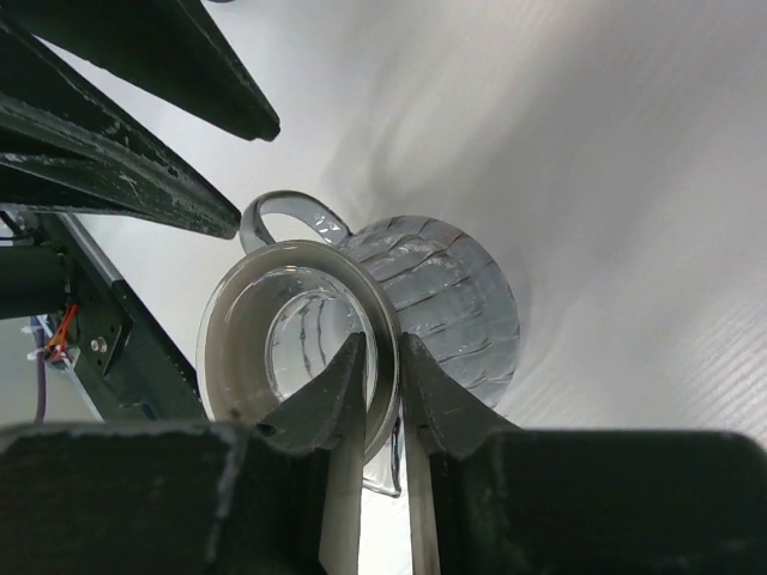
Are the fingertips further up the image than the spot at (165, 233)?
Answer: No.
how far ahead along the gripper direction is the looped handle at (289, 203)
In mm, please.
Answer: 85 mm.
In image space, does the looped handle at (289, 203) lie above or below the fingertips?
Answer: Above.
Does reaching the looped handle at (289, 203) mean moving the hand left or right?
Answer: Left.
